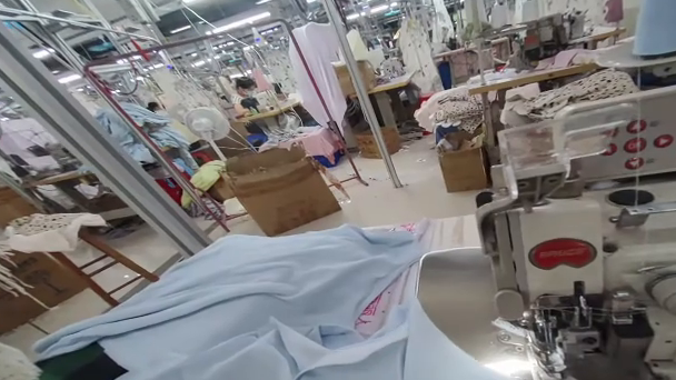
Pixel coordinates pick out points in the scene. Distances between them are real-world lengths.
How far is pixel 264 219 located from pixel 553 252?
2170 millimetres

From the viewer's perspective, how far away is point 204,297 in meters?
0.470

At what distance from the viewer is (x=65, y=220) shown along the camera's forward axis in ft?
5.645

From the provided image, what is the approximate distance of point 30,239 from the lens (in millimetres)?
1613

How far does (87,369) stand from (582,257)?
55.2cm

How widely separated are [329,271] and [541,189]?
0.366 m

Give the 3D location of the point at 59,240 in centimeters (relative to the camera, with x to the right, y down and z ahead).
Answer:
(-115.6, 29.7, 161.2)

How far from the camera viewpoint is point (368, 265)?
483mm

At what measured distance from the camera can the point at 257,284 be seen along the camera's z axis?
46.3cm

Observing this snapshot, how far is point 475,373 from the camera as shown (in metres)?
0.205

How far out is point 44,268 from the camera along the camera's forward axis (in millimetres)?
2175

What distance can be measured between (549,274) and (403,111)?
408.9 centimetres

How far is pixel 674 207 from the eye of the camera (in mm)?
153

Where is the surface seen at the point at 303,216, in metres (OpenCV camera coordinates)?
(-0.205, 0.232, 2.285)

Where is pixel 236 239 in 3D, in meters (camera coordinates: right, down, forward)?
(-0.181, 0.123, 0.660)

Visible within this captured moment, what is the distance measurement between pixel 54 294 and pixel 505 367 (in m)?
2.901

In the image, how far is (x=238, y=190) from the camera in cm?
213.6
